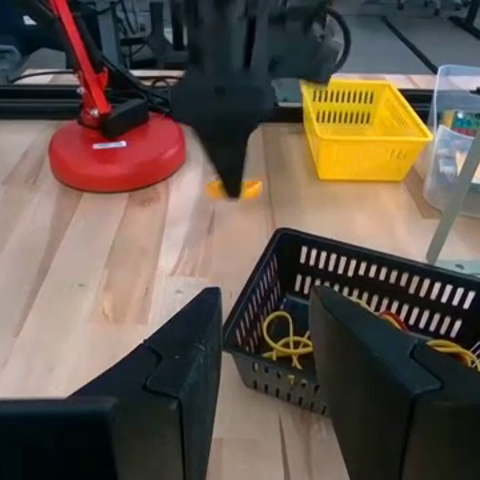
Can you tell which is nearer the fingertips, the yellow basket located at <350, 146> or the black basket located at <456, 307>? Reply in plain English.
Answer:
Nearer: the black basket
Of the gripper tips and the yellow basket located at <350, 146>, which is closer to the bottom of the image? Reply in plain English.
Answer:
The gripper tips are nearer the bottom of the image than the yellow basket located at <350, 146>.
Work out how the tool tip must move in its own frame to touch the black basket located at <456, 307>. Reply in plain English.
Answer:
The gripper should go 5.2 inches to the right, 3.4 inches down and 5.9 inches forward.
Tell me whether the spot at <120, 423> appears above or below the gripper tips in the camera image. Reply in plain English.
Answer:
The spot at <120, 423> appears below the gripper tips in the camera image.
